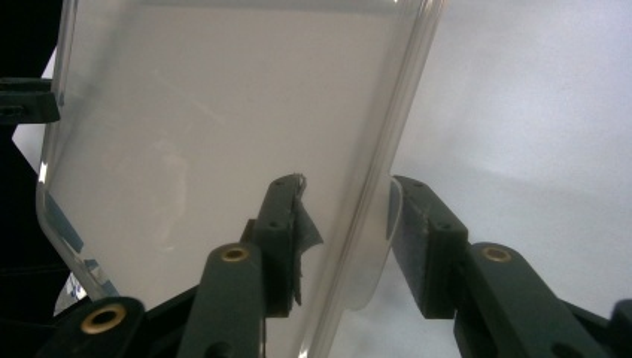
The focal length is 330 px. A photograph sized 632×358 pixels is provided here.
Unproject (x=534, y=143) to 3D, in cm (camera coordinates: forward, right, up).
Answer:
(10.4, 7.1, 1.1)

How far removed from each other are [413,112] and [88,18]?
359 millimetres

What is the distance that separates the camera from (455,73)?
0.399ft

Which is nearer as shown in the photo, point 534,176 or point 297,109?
point 534,176

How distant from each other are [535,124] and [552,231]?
1.36 inches

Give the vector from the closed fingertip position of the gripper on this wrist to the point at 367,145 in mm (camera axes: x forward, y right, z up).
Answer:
(21, 13, 20)

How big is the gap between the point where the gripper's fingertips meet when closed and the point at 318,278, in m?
0.04

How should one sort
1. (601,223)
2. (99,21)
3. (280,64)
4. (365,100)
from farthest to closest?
1. (99,21)
2. (280,64)
3. (365,100)
4. (601,223)

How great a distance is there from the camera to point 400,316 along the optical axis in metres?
0.11

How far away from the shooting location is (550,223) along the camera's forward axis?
9.7cm

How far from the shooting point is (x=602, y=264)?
0.292ft

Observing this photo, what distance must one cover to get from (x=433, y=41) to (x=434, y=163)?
0.05 meters

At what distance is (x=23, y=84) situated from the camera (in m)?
0.27

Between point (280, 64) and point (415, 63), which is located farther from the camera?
point (280, 64)

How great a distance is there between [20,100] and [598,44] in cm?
34.5

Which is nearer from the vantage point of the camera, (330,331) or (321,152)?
(330,331)

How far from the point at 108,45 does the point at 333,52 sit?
0.796 feet

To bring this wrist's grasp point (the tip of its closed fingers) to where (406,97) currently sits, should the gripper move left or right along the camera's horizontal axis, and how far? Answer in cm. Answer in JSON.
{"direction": "right", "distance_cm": 2.8}

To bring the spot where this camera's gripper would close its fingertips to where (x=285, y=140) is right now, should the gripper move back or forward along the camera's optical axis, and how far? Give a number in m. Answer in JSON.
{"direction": "forward", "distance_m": 0.045}

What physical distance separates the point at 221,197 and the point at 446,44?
0.13 metres

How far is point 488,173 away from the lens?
10.9 cm

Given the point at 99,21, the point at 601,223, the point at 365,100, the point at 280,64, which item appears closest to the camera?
the point at 601,223

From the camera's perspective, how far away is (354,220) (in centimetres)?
11.3

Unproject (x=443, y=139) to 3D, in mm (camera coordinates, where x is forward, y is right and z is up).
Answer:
(119, 47, 14)

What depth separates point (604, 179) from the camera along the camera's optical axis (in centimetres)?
9.3

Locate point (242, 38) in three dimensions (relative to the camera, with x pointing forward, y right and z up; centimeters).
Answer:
(19.2, -4.3, 8.4)

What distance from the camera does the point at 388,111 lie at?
5.20 inches
